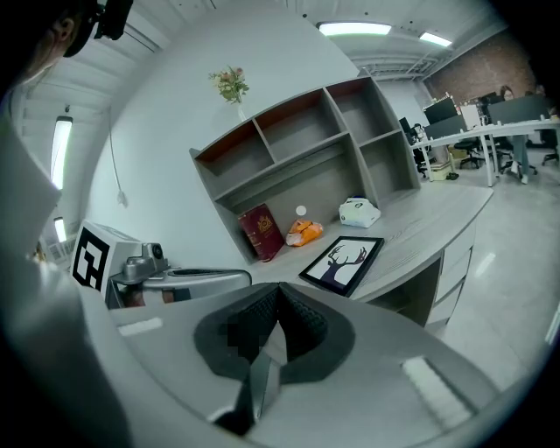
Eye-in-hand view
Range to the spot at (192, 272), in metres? About 0.132m from the camera.
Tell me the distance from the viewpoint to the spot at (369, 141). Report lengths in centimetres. Somewhere near 41.2cm.
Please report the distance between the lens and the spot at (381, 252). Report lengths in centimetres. 27.7cm from the camera.
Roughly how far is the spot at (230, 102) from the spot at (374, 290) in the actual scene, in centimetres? Approximately 82.8cm.
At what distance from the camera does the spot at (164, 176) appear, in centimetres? Estimated at 65.5cm.
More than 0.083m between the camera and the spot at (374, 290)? Yes
